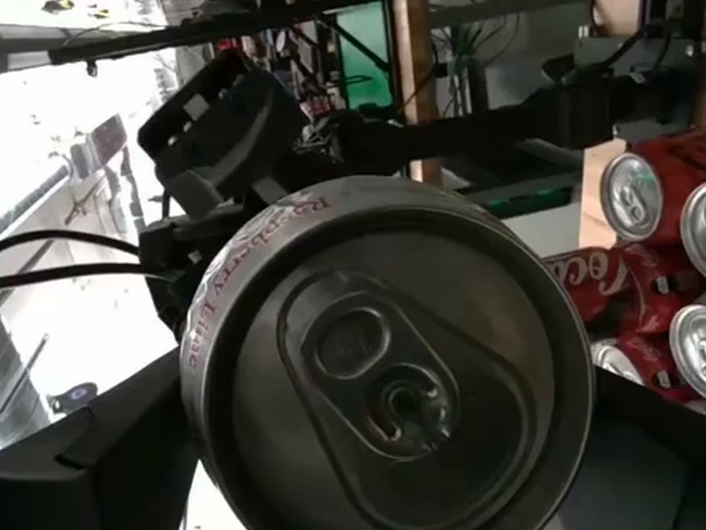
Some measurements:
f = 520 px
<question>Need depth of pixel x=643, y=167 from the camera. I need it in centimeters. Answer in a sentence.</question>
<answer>From the lens, pixel x=643, y=167 is about 31 centimetres away.</answer>
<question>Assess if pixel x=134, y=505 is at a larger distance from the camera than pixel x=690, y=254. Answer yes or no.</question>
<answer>no</answer>
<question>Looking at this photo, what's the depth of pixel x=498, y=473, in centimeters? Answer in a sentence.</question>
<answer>From where the picture was taken, pixel x=498, y=473 is about 8 centimetres away.</answer>
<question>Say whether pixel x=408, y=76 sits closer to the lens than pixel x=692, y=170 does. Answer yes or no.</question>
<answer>no</answer>
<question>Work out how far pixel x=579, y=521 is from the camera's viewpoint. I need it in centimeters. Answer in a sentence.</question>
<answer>From the lens, pixel x=579, y=521 is about 8 centimetres away.</answer>
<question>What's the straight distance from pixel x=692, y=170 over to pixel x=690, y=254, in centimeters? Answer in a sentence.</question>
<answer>A straight line from pixel x=692, y=170 to pixel x=690, y=254 would be 5 centimetres long.</answer>
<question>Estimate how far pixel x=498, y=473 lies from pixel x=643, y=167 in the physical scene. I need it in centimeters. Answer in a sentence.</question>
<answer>Taking depth into account, pixel x=643, y=167 and pixel x=498, y=473 are 28 centimetres apart.</answer>
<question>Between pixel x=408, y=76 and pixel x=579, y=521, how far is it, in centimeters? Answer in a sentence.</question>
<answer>The distance from pixel x=579, y=521 to pixel x=408, y=76 is 166 centimetres.</answer>
